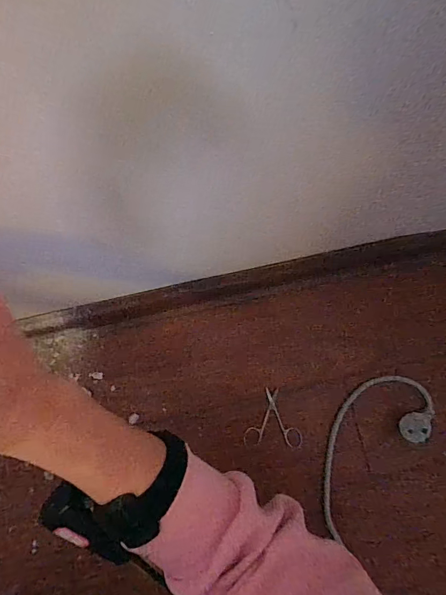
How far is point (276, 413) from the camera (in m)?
0.493
